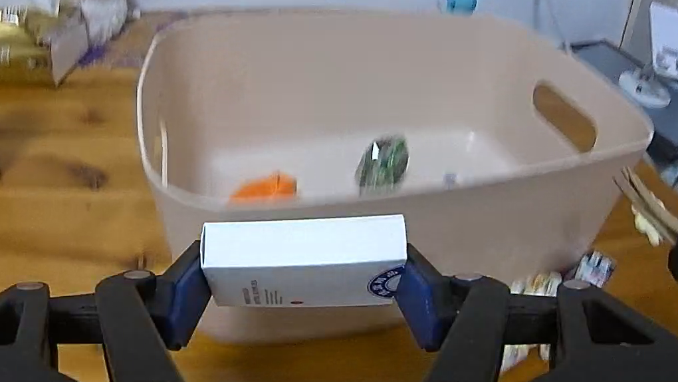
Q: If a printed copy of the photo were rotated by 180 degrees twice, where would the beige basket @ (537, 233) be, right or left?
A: Right
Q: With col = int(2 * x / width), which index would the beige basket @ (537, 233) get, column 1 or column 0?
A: Column 1
